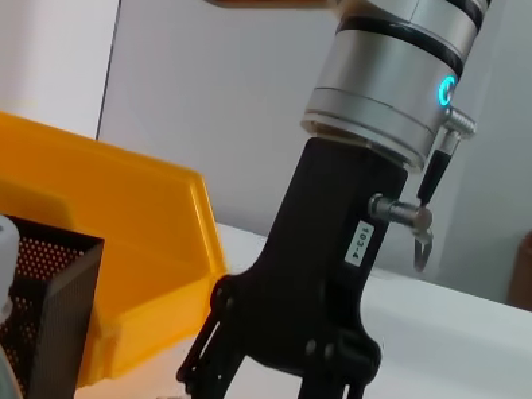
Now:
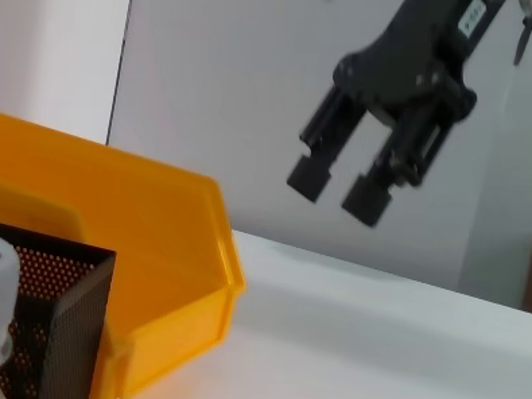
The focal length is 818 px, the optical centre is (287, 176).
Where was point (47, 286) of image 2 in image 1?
[39, 270]
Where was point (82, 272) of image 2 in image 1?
[72, 258]
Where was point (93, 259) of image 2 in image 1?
[83, 246]
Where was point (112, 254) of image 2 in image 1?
[100, 241]
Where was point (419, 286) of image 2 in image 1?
[399, 278]
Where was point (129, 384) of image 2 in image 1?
[117, 364]
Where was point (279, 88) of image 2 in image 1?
[265, 85]
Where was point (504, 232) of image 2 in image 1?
[490, 229]
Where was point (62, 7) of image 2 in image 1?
[53, 5]
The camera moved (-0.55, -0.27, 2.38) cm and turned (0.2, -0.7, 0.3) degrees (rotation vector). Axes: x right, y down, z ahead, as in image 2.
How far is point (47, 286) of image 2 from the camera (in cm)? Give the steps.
In image 1: (39, 270)
Lens distortion: small
With the camera's turn undone = (39, 270) rotated by (-0.2, 0.7, -0.3) degrees = (50, 274)
Parallax in y = 274 - 286 = -12 px
Pixels from centre = 274 - 176 = 98 px
Depth = (focal length * move down - pixels from centre * move ahead) / parallax = (818 * (-0.27) - 98 * 2.38) / (-12) = (-220.86 - 233.24) / (-12) = -454.1 / (-12) = 37.8 cm
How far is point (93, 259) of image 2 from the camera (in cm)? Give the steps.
In image 1: (83, 246)
Lens distortion: small
With the camera's turn undone = (83, 246) rotated by (-0.2, 0.7, -0.3) degrees = (94, 250)
Parallax in y = 250 - 259 = -9 px, too small to triangulate
Depth by eye: about 37.7 cm
